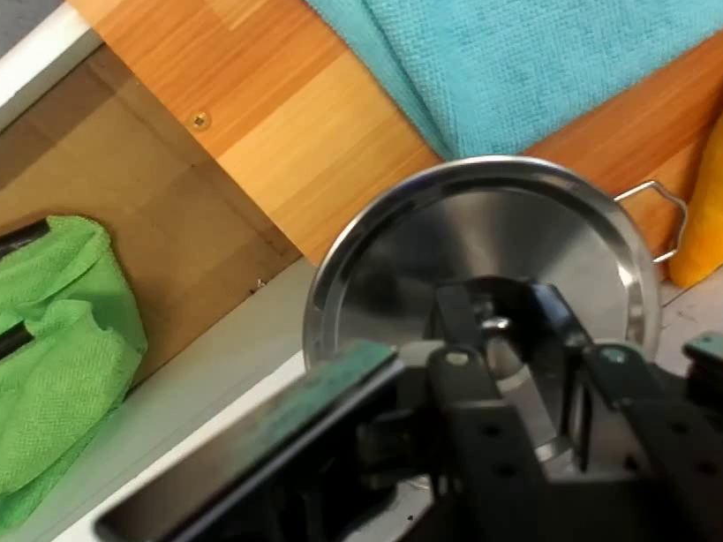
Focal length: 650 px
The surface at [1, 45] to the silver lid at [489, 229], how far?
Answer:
76.9 centimeters
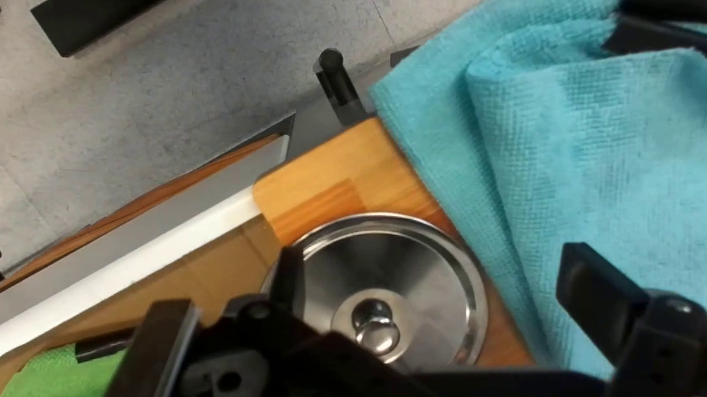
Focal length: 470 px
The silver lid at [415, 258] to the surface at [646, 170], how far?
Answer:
9.2 centimeters
